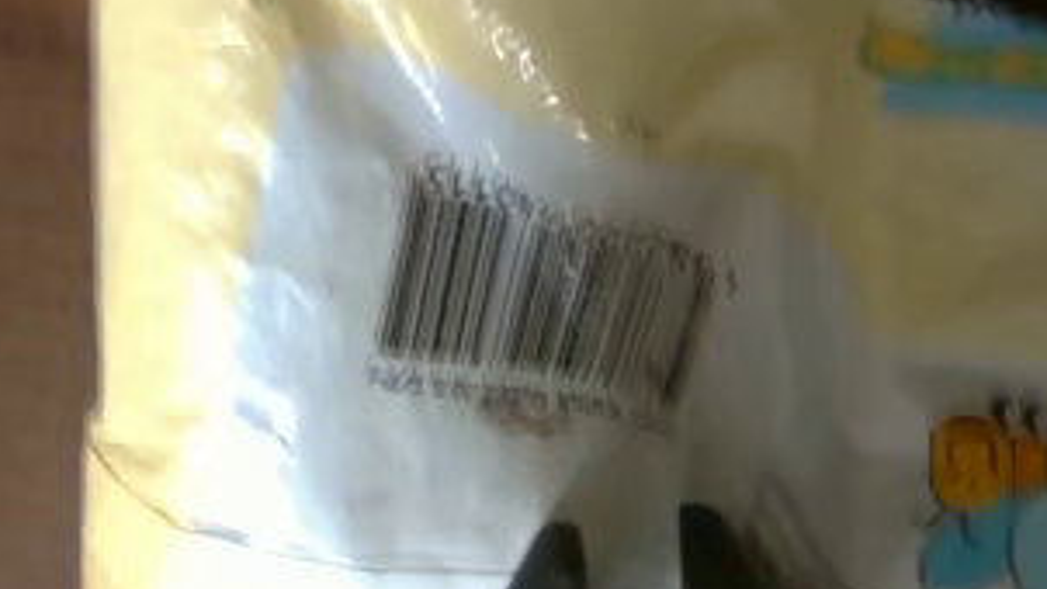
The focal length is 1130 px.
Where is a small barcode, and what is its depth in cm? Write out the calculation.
Position in the image: (546, 292)
Edges: (392, 260), (698, 318)
Span in the image = sqrt((698 - 392)**2 + (318 - 260)**2) = 311 px
Physical span ~ 2.6 cm
Distance = focal length * physical span / span in the image = 1130 * 2.6 / 311 = 9.4 cm
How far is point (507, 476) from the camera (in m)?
0.092
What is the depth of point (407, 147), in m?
0.084
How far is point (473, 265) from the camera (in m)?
0.087
